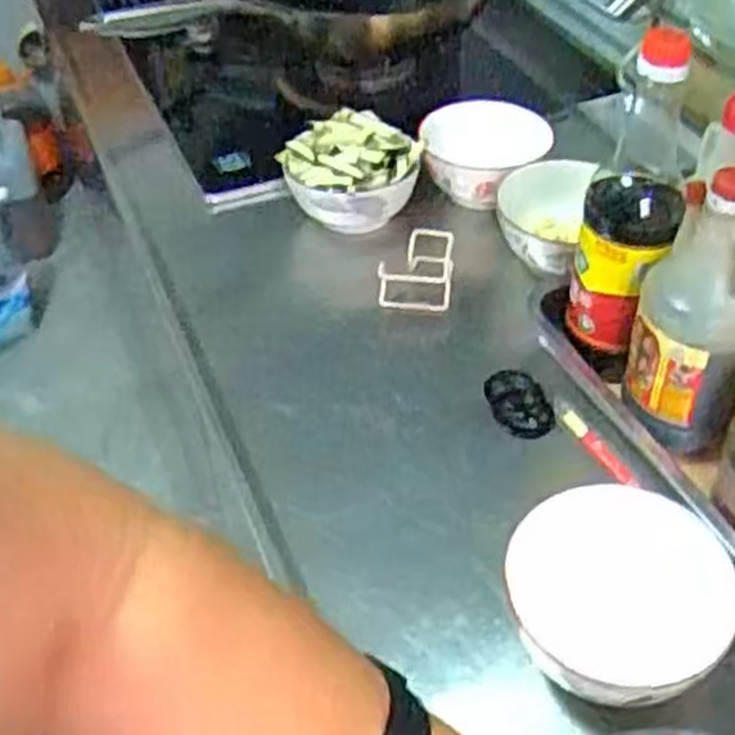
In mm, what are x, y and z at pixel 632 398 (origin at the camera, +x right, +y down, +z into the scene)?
(201, 24, 724)

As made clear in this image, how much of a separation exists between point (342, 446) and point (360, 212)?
0.859 feet

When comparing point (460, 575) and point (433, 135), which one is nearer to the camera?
point (460, 575)

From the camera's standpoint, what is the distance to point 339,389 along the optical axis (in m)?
0.82

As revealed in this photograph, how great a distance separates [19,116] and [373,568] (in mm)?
2017

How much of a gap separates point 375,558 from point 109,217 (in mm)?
1609

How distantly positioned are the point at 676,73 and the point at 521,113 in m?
0.39

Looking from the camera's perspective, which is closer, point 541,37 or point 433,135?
point 433,135

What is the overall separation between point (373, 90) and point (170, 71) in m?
0.48

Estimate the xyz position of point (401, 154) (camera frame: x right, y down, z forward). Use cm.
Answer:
(3.2, -20.4, 91.5)

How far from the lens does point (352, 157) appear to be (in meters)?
0.90

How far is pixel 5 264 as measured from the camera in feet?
6.82

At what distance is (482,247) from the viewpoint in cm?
100.9

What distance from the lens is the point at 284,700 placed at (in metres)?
0.34

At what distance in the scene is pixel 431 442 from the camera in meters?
0.74

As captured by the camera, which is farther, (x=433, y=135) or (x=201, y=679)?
(x=433, y=135)

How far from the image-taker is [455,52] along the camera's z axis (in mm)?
1138

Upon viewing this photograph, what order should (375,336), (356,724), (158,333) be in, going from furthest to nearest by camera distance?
(158,333)
(375,336)
(356,724)

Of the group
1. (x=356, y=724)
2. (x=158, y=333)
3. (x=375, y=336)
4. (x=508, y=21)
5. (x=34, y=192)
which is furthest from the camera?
(x=34, y=192)

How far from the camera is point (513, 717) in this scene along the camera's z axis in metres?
0.61

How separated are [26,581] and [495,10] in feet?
3.49

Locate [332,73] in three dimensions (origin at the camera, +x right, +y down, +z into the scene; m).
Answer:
(-0.043, -0.348, 1.128)

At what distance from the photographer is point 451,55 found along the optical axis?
3.746 ft
